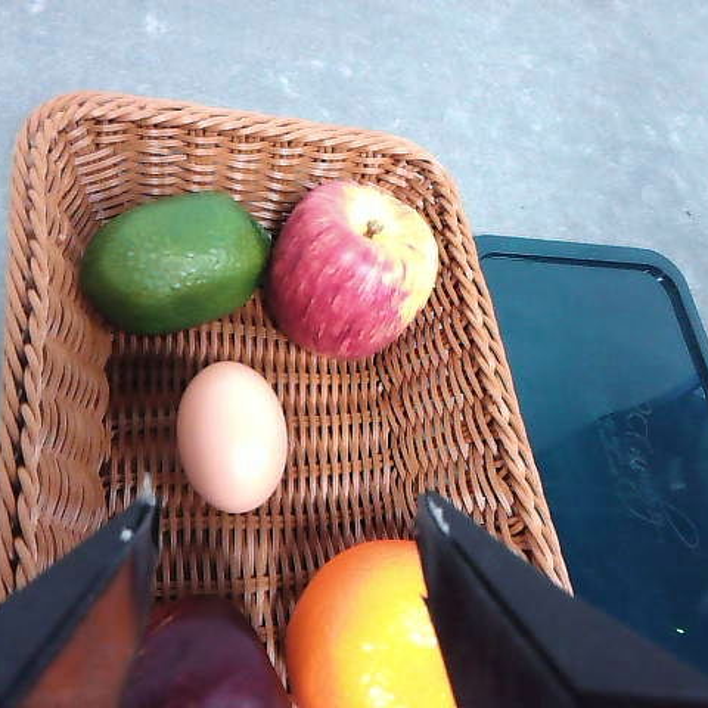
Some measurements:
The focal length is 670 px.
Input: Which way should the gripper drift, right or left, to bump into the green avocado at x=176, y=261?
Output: Left.
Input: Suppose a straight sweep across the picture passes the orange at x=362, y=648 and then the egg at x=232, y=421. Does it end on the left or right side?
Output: Left.
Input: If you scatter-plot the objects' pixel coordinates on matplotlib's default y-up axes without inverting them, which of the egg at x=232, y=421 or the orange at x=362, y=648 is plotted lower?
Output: The egg.
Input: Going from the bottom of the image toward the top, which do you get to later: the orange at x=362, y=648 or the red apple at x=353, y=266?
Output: The red apple.
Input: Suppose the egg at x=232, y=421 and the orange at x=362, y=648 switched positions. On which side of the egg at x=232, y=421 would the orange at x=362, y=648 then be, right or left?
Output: Left.
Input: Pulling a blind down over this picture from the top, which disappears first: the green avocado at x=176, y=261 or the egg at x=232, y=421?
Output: The green avocado.
